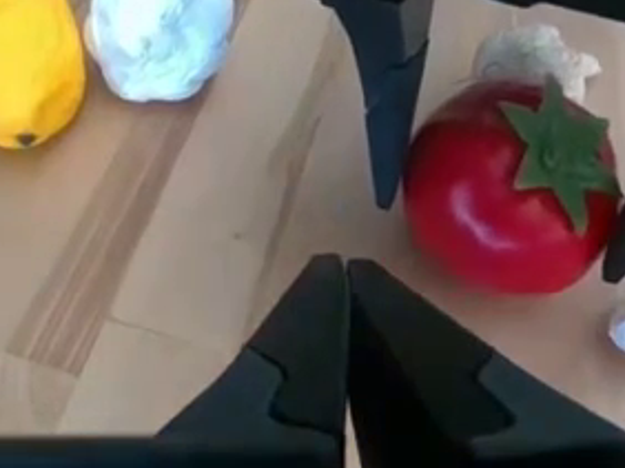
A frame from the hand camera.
The estimated depth of the glossy red fruit from the camera is 20.6 cm.
The estimated depth of the yellow lemon from the camera is 25.0 cm.
The glossy red fruit has a width of 6.2 cm.
